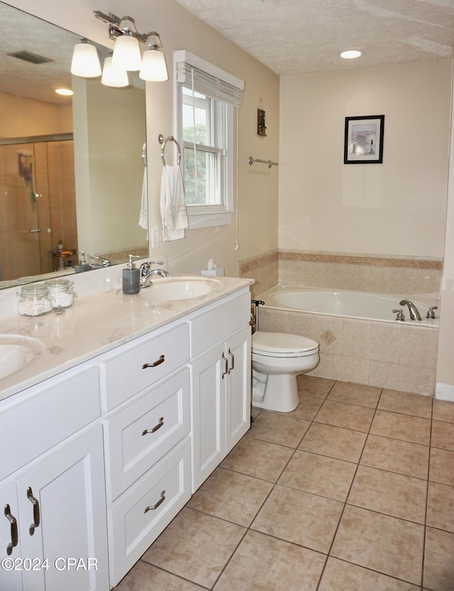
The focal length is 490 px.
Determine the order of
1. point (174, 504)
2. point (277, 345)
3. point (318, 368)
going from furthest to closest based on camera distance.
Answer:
point (318, 368)
point (277, 345)
point (174, 504)

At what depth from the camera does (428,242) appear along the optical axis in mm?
3891

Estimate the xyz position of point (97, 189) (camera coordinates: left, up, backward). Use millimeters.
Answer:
(572, 467, -2164)

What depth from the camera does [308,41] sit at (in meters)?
3.21

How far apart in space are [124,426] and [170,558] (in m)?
0.63

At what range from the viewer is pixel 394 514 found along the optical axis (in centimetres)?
203

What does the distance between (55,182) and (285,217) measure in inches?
109

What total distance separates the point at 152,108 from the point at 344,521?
6.85ft

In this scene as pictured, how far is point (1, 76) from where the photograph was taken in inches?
63.9

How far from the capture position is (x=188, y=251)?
289 cm

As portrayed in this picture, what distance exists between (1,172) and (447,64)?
11.1 ft

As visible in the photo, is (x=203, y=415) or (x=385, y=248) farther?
(x=385, y=248)

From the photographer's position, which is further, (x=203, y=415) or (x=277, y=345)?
(x=277, y=345)

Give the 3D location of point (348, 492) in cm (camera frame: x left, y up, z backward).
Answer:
(-54, -87, -218)

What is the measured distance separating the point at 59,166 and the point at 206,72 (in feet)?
4.29

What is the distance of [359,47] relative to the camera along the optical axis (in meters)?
3.32

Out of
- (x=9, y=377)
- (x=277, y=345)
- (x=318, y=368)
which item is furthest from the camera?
(x=318, y=368)

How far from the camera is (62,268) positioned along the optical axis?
197cm

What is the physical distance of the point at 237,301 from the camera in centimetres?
230

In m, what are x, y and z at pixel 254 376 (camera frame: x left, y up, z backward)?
(-0.17, -0.52, -3.13)

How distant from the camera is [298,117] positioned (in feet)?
13.7

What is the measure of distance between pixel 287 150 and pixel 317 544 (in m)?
3.27

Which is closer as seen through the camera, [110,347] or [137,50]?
[110,347]
